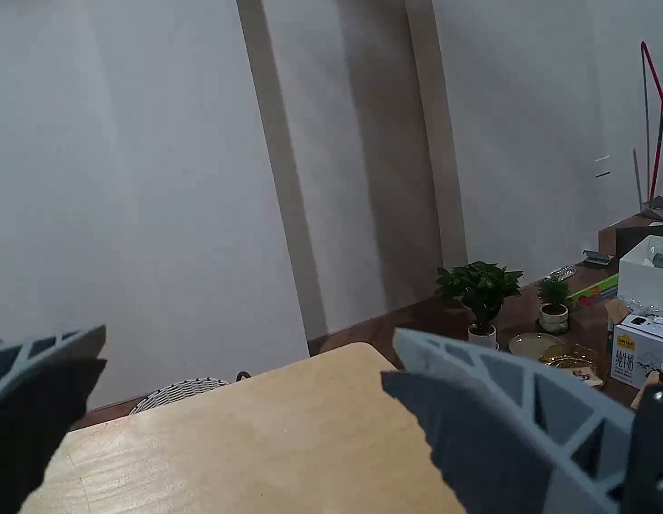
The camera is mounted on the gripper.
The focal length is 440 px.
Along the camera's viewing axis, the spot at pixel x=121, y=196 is 155cm out.
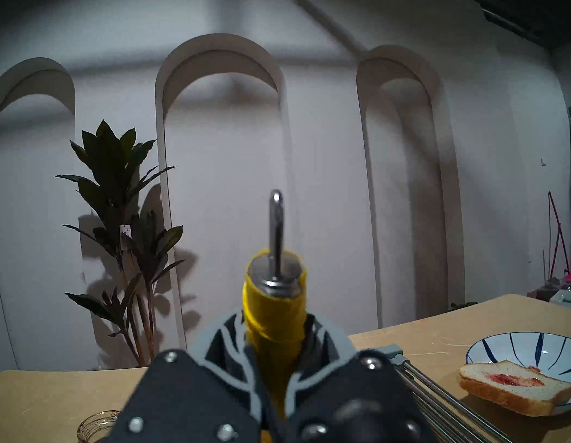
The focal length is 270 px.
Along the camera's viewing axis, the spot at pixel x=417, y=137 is 208cm out.
